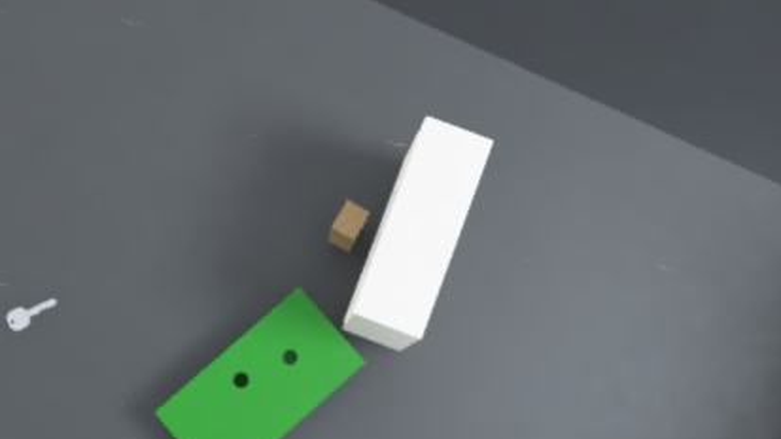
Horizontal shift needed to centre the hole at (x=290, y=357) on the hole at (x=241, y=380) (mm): 50 mm
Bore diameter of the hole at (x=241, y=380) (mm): 15 mm
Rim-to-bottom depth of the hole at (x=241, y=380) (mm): 22 mm
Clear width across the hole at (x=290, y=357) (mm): 14 mm
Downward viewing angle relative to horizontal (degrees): 79 deg
